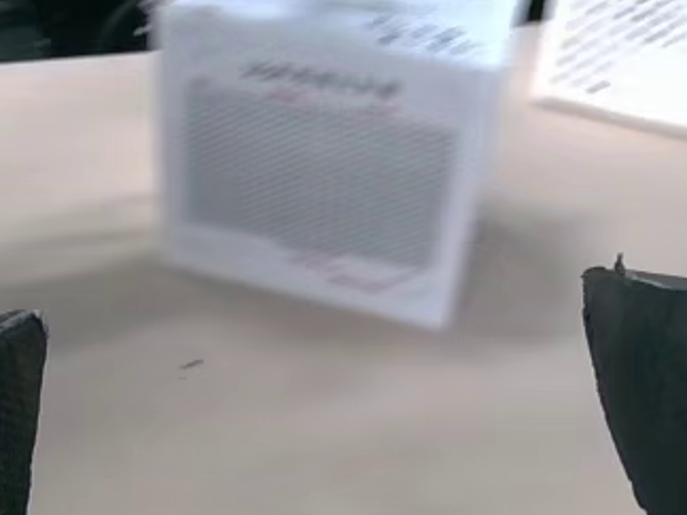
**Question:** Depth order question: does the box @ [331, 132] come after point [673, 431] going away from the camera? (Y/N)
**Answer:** Y

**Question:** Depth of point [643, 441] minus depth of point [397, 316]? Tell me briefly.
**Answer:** Something like -31.9 centimetres.

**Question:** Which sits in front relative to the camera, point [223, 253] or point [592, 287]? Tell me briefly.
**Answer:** Point [592, 287] sits closer.

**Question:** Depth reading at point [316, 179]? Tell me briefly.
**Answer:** About 40.1 centimetres.

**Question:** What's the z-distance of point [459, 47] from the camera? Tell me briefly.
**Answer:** About 37.3 centimetres from the camera.

